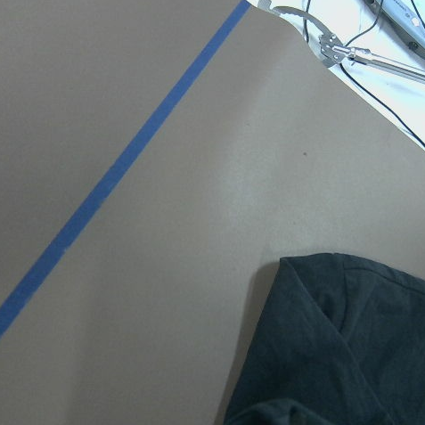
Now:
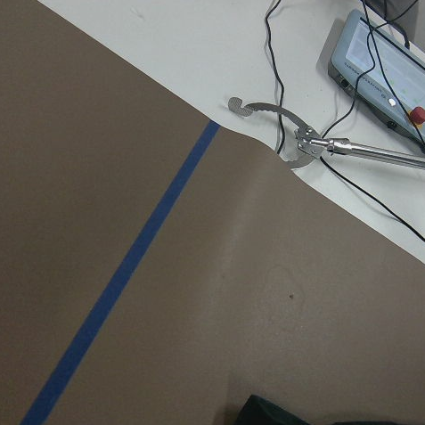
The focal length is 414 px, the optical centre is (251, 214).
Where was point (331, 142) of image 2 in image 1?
[353, 50]
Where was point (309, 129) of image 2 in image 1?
[333, 36]
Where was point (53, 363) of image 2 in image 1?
[111, 161]
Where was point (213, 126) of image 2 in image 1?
[244, 4]
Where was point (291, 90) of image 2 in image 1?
[318, 0]
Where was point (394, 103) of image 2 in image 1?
[417, 23]
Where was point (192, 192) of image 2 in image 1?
[225, 54]
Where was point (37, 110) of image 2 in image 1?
out of view
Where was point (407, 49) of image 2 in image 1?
out of view
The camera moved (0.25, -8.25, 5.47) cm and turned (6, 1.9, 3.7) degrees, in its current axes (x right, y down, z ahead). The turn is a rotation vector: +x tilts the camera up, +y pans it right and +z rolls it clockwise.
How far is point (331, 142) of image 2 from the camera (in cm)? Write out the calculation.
Same point in image 1: (353, 50)
Lens distortion: small
Corrected for the turn = (353, 50) rotated by (-6, -1.9, -3.7) degrees = (326, 94)
Shift in y = 94 - 142 = -48 px
Pixels from centre = 94 - 214 = -120 px
Depth = (focal length · move down - pixels from centre · move ahead) / shift = (414 · (-8.25) - (-120) · 5.47) / (-48) = (-3415.5 - (-656.4)) / (-48) = -2759.1 / (-48) = 57.5 cm
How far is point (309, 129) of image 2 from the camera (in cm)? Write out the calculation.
Same point in image 1: (333, 36)
Lens distortion: small
Corrected for the turn = (333, 36) rotated by (-6, -1.9, -3.7) degrees = (306, 82)
Shift in y = 82 - 129 = -47 px
Pixels from centre = 82 - 214 = -132 px
Depth = (focal length · move down - pixels from centre · move ahead) / shift = (414 · (-8.25) - (-132) · 5.47) / (-47) = (-3415.5 - (-722.04)) / (-47) = -2693.46 / (-47) = 57.3 cm
